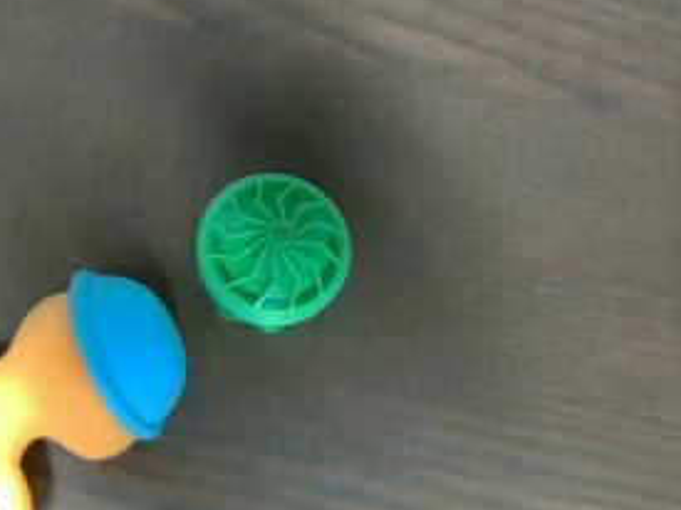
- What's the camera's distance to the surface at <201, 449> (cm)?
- about 26.9 cm
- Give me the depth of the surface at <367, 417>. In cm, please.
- about 28.4 cm
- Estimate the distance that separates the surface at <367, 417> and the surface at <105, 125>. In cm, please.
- about 14.2 cm
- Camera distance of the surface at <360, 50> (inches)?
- about 12.7 in
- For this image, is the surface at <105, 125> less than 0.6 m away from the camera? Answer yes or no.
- yes
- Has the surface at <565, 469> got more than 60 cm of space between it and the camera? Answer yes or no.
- no
